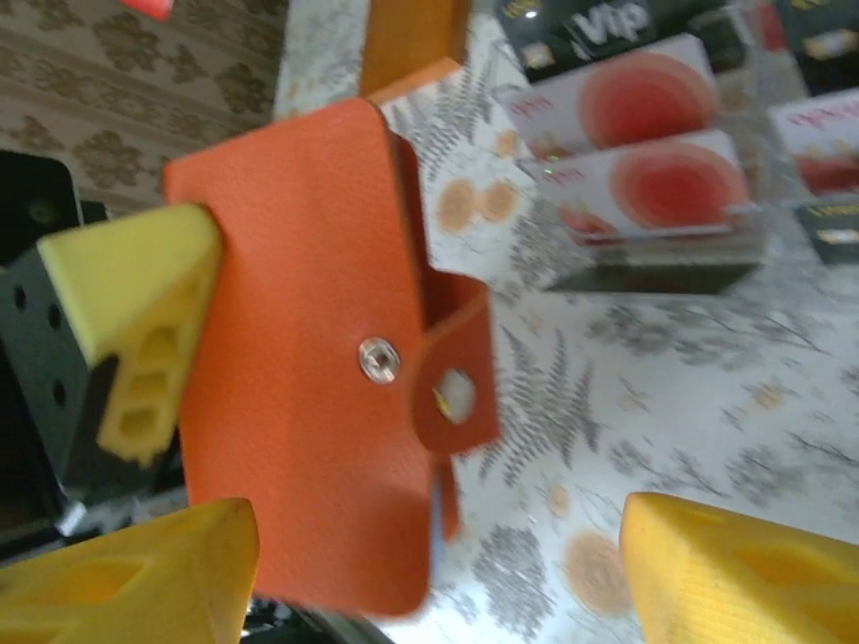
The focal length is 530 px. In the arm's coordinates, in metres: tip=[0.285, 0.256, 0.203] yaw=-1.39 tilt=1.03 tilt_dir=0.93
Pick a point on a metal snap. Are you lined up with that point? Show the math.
Metal snap: pixel (377, 354)
Spot straight below the gripper: (779, 473)
Offset right in the picture ≈ -0.009 m
Offset up in the picture ≈ 0.030 m
Picture right, in the arm's axes = (cos(yaw), sin(yaw)) = (cos(-1.39), sin(-1.39)) = (0.180, -0.984)
Picture up, in the arm's axes = (-sin(yaw), cos(yaw)) = (0.984, 0.180)
Move = offset right * picture right + offset up * picture up = -0.009 * (0.180, -0.984) + 0.030 * (0.984, 0.180) = (0.028, 0.014) m
Goal = tip + move = (0.285, 0.256) + (0.028, 0.014) = (0.313, 0.270) m
Length of the move = sqrt(0.028^2 + 0.014^2) = 0.031 m
Lined up (within 0.02 m)? 0.031 >= 0.02, so no
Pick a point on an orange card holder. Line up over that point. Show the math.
Orange card holder: pixel (332, 307)
Spot straight below the gripper: (779, 473)
Offset right in the picture ≈ -0.017 m
Offset up in the picture ≈ 0.041 m
Picture right, in the arm's axes = (cos(yaw), sin(yaw)) = (cos(-1.39), sin(-1.39)) = (0.180, -0.984)
Picture up, in the arm's axes = (-sin(yaw), cos(yaw)) = (0.984, 0.180)
Move = offset right * picture right + offset up * picture up = -0.017 * (0.180, -0.984) + 0.041 * (0.984, 0.180) = (0.037, 0.024) m
Goal = tip + move = (0.285, 0.256) + (0.037, 0.024) = (0.322, 0.280) m
Length of the move = sqrt(0.037^2 + 0.024^2) = 0.044 m
Lined up to begin with (within 0.02 m)? 0.044 >= 0.02, so no
